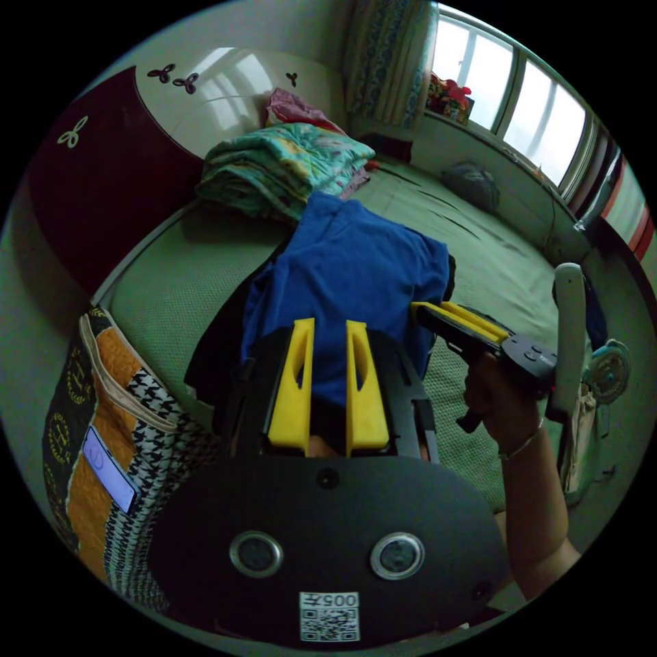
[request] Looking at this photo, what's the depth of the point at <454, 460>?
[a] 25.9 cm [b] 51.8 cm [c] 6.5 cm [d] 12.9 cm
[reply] a
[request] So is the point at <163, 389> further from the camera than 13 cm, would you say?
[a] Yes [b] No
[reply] a
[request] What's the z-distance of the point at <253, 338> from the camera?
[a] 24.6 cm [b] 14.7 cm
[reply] b
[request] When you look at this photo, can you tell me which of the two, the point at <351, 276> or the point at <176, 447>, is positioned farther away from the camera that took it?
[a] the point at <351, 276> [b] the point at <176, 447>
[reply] b
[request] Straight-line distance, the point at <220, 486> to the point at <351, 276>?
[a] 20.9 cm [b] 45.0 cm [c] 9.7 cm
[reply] a
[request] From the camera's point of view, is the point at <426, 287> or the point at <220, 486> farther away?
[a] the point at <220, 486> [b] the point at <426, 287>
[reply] b
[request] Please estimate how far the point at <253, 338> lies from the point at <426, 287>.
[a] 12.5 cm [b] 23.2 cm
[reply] b
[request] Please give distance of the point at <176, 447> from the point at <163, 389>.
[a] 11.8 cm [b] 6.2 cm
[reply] a
